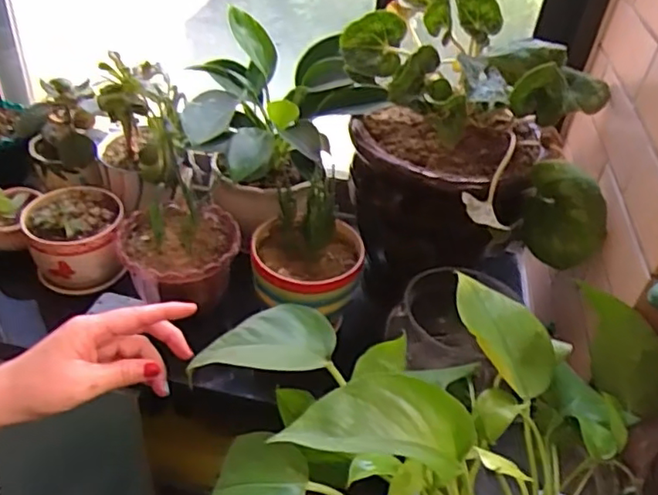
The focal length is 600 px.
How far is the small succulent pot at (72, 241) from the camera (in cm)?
78.9
